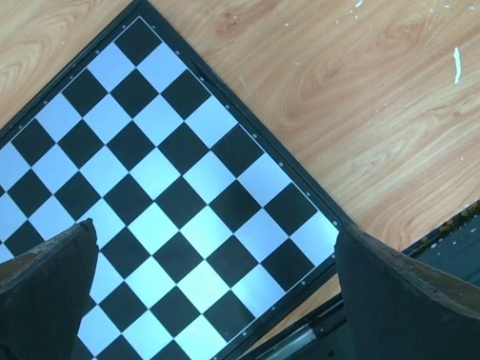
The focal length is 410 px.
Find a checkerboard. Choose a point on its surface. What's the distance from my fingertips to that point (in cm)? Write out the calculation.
Where the fingertips would meet: at (216, 229), depth ≈ 14.9 cm
Checkerboard: at (135, 152), depth ≈ 38.9 cm
Ahead = object depth − fingertip depth = 38.9 − 14.9 = 24.0 cm
Right of the fingertips ≈ -7.8 cm
Down from the fingertips ≈ -4.4 cm
Straight-line distance = √(ahead² + right² + down²) = √(24.0² + (-7.8)² + (-4.4)²) = 25.6 cm
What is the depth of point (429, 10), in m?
0.380
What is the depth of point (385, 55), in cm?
38.4
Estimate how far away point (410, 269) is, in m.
0.101
